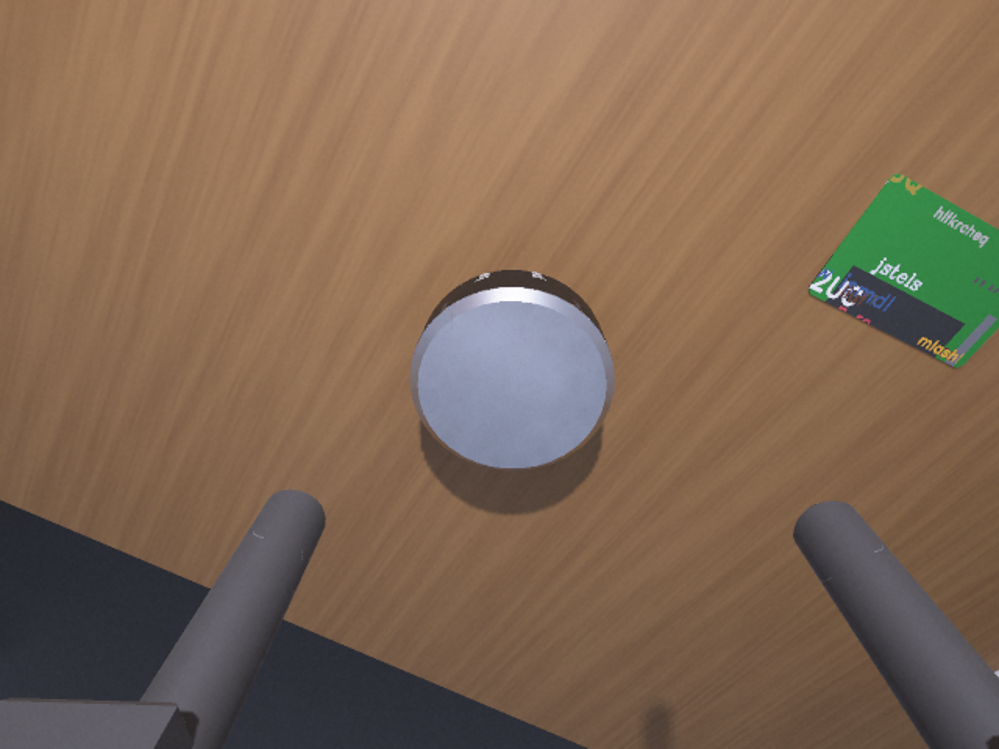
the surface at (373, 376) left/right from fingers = left: 8 centimetres
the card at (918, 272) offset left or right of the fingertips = right: 16 centimetres
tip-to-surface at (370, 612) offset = left: 10 centimetres; down: 20 centimetres; forward: 14 centimetres
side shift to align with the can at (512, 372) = left: 1 centimetre
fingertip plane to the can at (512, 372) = 10 centimetres
